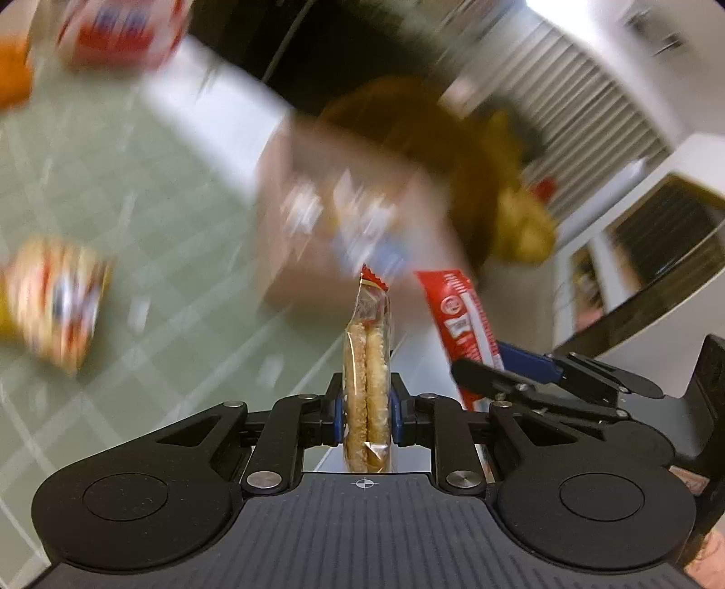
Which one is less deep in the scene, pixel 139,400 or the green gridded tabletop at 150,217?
pixel 139,400
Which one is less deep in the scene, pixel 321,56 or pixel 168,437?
pixel 168,437
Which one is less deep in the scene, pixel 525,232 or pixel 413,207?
pixel 413,207
